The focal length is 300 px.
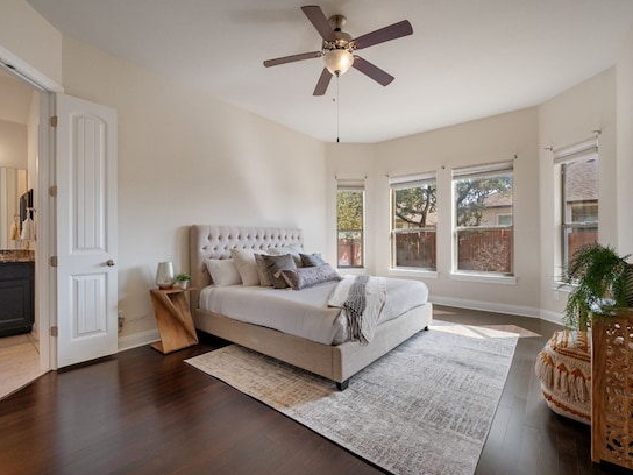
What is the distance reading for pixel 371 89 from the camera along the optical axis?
379 cm

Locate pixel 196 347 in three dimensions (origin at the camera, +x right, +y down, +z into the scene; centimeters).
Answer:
(-132, 120, 328)

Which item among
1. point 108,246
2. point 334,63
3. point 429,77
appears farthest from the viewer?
point 429,77

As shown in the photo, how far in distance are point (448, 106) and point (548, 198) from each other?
188 cm

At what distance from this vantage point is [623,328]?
156 centimetres

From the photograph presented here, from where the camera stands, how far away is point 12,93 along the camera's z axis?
3616mm

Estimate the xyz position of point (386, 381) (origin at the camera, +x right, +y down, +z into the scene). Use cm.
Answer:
(58, 119, 249)

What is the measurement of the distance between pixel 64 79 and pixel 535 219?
589 cm

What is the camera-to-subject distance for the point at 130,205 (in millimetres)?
3235

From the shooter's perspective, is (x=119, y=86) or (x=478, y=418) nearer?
(x=478, y=418)

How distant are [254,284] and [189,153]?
1.84 meters

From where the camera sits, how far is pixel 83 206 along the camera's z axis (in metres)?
2.82

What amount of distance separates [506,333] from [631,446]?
2.26 meters

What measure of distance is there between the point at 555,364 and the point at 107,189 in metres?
3.98

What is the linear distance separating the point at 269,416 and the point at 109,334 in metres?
1.98

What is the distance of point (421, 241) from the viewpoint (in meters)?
5.62

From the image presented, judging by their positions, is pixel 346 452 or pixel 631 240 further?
pixel 631 240

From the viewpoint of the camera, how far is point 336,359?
90.6 inches

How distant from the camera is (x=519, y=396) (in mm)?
2272

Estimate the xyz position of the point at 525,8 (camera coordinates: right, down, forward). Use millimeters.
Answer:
(1677, -1836, 2476)

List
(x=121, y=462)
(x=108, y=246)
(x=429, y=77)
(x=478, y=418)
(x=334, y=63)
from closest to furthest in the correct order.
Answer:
(x=121, y=462) → (x=478, y=418) → (x=334, y=63) → (x=108, y=246) → (x=429, y=77)

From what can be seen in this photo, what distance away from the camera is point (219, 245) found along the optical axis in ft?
13.0

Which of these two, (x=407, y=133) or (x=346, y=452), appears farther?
(x=407, y=133)
